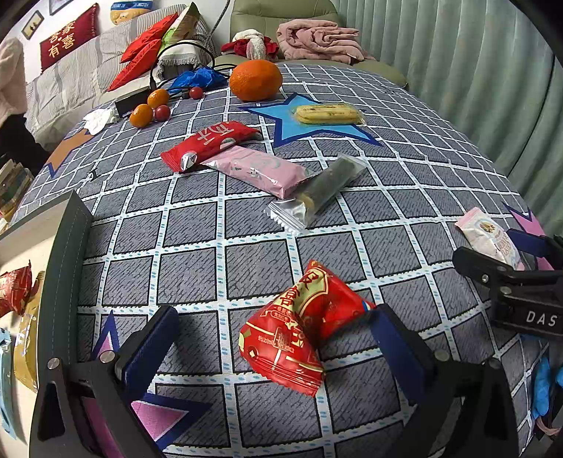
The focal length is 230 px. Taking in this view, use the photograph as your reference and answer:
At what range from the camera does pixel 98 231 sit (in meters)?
0.14

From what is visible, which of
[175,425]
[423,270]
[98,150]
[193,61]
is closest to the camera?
[175,425]

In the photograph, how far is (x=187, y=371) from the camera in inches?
3.44

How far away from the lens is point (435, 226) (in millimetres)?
148

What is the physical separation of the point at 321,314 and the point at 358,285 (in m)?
0.04

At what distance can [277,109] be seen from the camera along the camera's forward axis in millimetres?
262

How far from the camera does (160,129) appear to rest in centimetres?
23.7

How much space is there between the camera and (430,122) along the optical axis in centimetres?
29.5

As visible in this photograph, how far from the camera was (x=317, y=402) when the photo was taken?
8.1cm

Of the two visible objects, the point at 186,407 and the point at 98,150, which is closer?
the point at 186,407

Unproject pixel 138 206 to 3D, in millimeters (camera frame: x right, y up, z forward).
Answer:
(-114, 20, 154)

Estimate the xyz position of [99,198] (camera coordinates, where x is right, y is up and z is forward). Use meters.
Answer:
(-0.173, 0.032, 0.164)

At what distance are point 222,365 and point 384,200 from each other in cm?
15.6

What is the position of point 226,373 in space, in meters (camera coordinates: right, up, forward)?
(-0.026, -0.068, 0.089)

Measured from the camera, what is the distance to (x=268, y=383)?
87 mm

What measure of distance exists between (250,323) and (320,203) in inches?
3.57

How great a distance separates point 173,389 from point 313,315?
7.8 cm

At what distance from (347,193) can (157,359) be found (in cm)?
15.9

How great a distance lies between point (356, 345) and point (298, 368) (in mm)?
40

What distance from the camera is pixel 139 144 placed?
21.9cm

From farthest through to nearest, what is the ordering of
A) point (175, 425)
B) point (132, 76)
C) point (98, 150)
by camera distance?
point (132, 76) > point (98, 150) > point (175, 425)

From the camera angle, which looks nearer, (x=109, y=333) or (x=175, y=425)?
(x=175, y=425)

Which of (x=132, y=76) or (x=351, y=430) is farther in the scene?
(x=132, y=76)
